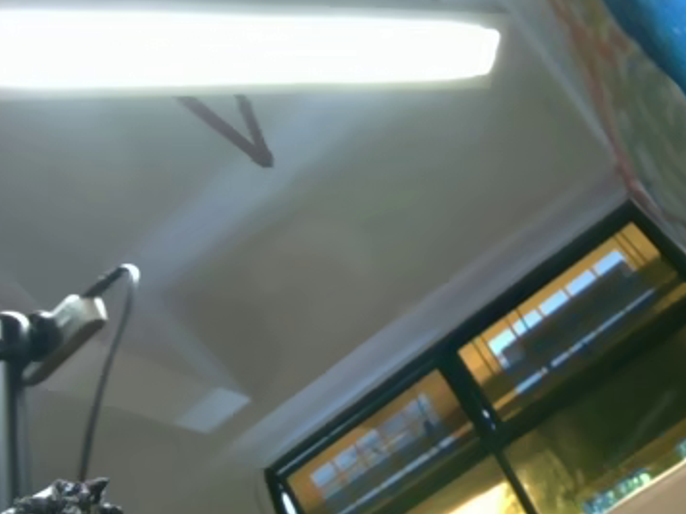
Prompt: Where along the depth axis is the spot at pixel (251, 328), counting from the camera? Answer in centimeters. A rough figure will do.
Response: 310

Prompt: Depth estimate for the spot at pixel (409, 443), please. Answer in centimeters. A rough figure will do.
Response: 332

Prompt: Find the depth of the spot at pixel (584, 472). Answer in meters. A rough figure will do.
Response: 2.75

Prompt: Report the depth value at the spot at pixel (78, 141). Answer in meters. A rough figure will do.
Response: 2.31

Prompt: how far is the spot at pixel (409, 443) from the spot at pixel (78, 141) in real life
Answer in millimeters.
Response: 2155

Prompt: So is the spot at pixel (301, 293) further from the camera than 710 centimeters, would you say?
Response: No.

